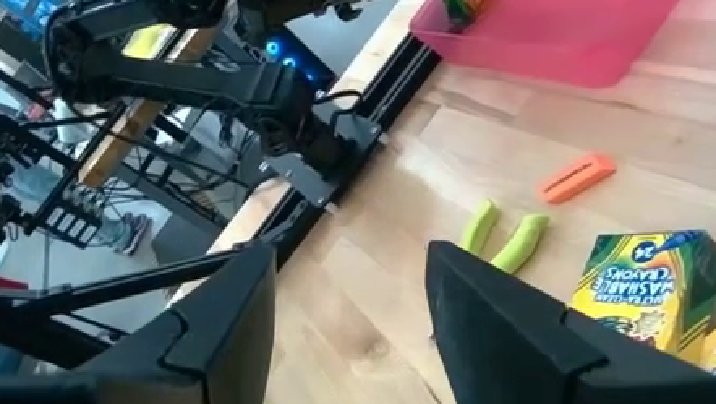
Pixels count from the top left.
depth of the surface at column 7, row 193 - 171 centimeters
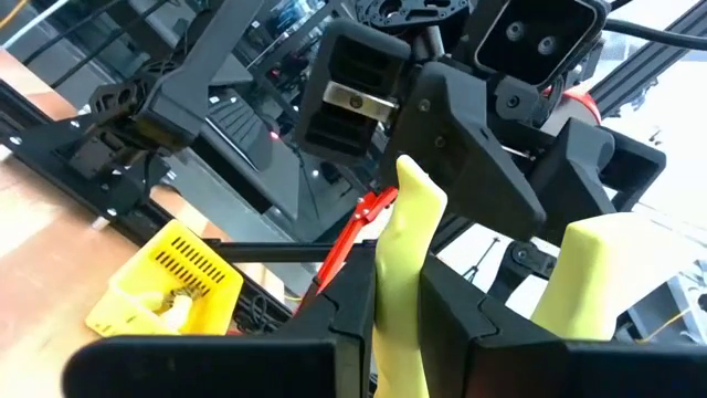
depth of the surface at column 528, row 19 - 17 centimeters
